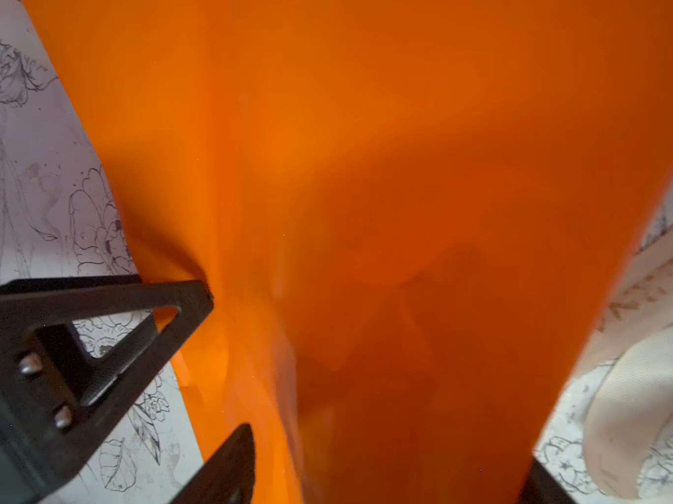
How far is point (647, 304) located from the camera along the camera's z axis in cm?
11.3

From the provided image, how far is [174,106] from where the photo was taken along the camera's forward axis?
0.500 ft

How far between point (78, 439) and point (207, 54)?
144 mm

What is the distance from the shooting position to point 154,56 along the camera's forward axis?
150 mm

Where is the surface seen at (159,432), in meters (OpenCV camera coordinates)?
(-0.124, 0.120, 0.248)

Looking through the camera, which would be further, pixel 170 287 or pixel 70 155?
pixel 70 155

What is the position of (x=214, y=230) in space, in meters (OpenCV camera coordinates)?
(-0.057, -0.009, 0.164)

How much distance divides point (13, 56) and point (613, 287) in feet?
1.212

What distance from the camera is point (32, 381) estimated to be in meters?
0.121

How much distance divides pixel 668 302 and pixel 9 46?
0.393 metres

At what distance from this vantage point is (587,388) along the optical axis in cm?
12.6

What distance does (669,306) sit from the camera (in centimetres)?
11.0

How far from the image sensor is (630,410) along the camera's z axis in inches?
4.76

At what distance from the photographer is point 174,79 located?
0.149 meters

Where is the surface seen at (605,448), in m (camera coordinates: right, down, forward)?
(0.112, 0.077, 0.127)

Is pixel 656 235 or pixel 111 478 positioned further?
pixel 111 478

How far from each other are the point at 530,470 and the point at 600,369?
0.084m

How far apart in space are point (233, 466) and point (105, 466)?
0.923 feet

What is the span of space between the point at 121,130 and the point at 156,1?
0.056 m

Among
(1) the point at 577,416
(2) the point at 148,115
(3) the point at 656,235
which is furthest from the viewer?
(2) the point at 148,115

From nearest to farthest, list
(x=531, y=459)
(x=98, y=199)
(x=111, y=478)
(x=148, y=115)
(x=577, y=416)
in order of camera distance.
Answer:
(x=531, y=459), (x=577, y=416), (x=148, y=115), (x=98, y=199), (x=111, y=478)

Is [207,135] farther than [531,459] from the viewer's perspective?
Yes

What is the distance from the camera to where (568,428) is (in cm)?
13.2
